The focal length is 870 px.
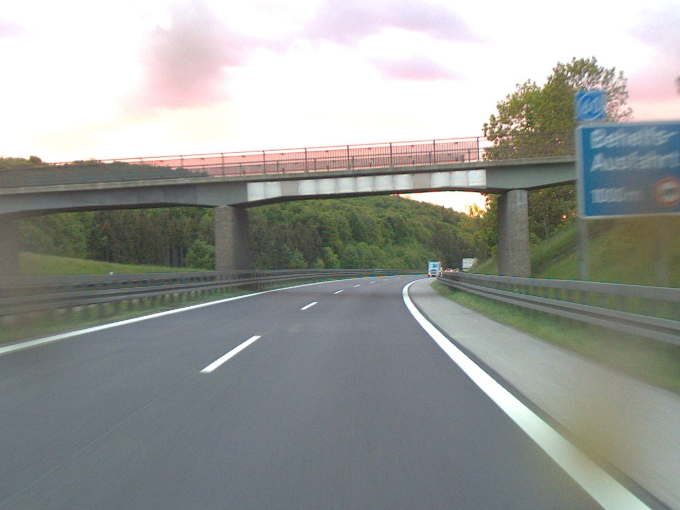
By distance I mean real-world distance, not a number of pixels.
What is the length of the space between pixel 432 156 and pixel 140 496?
131ft

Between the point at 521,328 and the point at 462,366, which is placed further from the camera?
the point at 521,328

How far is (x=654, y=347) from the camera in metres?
13.9

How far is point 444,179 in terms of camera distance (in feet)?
148

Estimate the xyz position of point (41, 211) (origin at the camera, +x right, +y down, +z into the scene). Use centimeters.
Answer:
(-1642, -229, 4834)

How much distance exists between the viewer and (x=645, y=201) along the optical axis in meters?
19.0

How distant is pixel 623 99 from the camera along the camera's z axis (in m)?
62.3

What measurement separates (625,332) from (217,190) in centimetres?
3384

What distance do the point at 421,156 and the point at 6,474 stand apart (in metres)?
39.6

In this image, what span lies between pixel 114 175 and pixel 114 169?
35 centimetres

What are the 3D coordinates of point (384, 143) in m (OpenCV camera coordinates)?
(2.32, -5.49, 45.01)

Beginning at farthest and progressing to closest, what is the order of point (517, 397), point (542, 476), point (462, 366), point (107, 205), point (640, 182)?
point (107, 205)
point (640, 182)
point (462, 366)
point (517, 397)
point (542, 476)

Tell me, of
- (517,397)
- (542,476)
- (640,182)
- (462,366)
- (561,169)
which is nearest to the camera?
(542,476)

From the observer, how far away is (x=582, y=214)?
19.0 metres

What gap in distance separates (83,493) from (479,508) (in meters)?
2.66

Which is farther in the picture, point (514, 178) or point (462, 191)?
point (462, 191)

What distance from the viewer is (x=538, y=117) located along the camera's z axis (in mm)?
74452

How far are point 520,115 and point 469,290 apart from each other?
41212 millimetres

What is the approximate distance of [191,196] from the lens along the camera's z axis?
47.1 metres

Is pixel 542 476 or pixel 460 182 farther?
pixel 460 182

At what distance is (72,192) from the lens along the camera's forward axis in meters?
48.0

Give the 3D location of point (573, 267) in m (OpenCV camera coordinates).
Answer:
(10.31, 0.52, 38.12)

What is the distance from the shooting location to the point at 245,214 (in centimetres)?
5050
